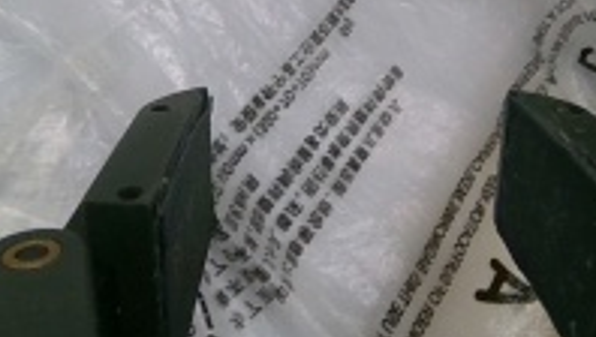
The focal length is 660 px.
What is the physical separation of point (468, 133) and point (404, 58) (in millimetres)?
25

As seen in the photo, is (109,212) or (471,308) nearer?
(109,212)

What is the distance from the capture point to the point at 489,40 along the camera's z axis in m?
0.176

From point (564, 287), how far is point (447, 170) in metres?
0.073

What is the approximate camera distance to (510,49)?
0.179 meters

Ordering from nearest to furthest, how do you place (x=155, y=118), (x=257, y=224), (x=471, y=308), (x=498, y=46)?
(x=155, y=118) → (x=257, y=224) → (x=471, y=308) → (x=498, y=46)

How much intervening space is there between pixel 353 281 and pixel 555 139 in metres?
0.062

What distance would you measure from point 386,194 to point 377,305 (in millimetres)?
25

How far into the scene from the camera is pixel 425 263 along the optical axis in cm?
14.9

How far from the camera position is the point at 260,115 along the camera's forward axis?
0.454ft

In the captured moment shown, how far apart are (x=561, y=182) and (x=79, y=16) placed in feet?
0.300

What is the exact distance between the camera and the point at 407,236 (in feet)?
0.487

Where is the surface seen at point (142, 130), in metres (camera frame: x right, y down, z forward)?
(-0.021, -0.005, 0.087)

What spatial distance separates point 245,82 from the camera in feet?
0.454

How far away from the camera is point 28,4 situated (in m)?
0.121

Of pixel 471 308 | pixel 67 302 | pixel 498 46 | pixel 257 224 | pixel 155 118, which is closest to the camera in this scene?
pixel 67 302

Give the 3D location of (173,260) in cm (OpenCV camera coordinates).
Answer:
(-1.4, 1.1, 7.6)

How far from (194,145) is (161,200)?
0.018m

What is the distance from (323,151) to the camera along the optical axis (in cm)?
14.3

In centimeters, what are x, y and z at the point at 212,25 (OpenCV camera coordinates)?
(-1.8, -3.1, 13.8)

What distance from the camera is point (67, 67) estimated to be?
12.1 centimetres

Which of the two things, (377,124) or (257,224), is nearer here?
(257,224)
